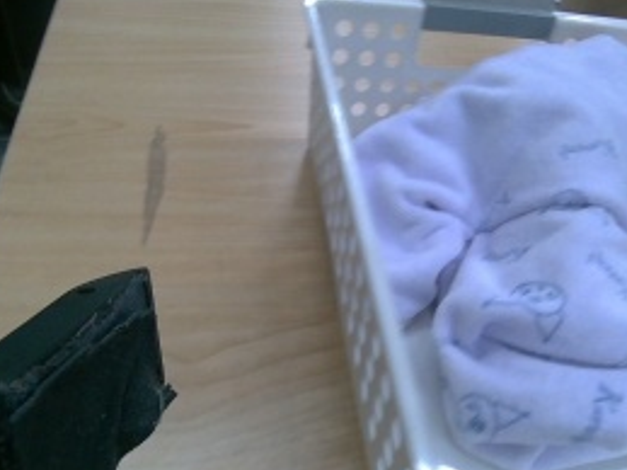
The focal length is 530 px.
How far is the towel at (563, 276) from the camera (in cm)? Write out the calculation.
Physical size ≈ 19.2 cm
Edge pixels: (505, 56), (611, 457)
Size in pixels = √((611 − 505)² + (457 − 56)²) = 415 px
Depth = focal length × physical size ÷ size in pixels = 530 × 19.2 ÷ 415 = 24.5 cm
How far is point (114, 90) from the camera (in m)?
0.32
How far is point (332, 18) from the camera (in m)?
0.27
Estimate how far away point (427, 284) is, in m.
0.23
